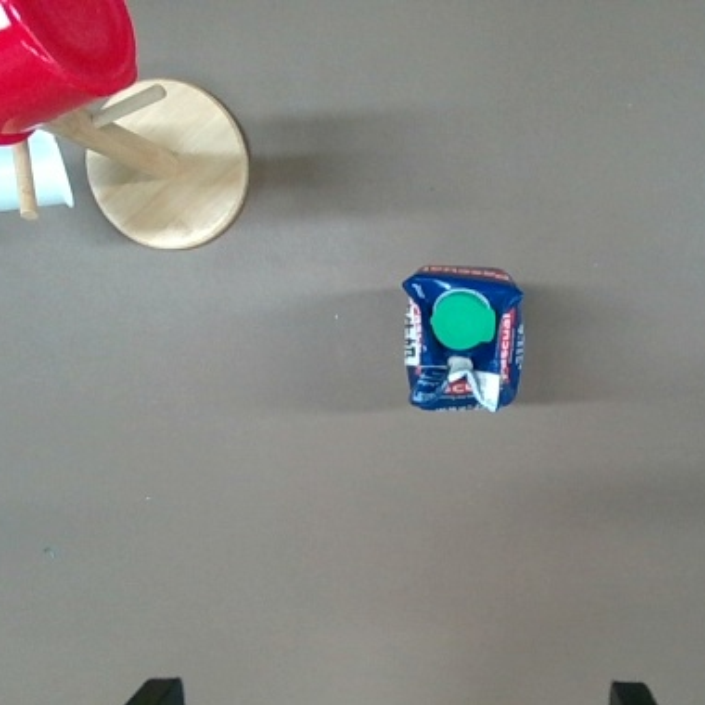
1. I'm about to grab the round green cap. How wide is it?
around 3.5 cm
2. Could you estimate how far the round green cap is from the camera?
around 39.3 cm
